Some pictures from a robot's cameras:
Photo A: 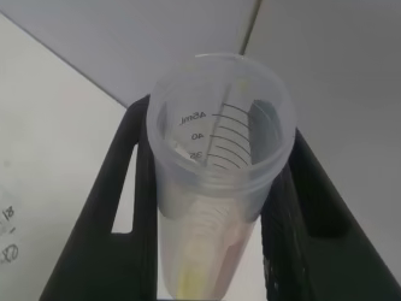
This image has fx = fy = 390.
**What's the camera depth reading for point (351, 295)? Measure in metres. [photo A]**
In camera coordinates, point (351, 295) has a depth of 0.070 metres.

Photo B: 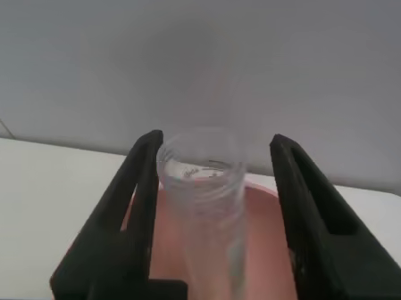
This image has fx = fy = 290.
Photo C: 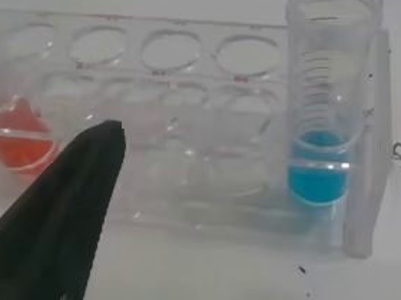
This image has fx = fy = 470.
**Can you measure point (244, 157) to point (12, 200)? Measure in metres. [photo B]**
Point (12, 200) lies at a distance from point (244, 157) of about 0.202 metres.

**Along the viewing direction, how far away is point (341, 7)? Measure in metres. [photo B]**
The camera is separated from point (341, 7) by 0.147 metres.

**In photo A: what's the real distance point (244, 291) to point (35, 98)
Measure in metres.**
Going straight from point (244, 291) to point (35, 98) covers 0.309 metres.

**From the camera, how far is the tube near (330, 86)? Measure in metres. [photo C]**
The tube near (330, 86) lies at roughly 0.165 metres from the camera.

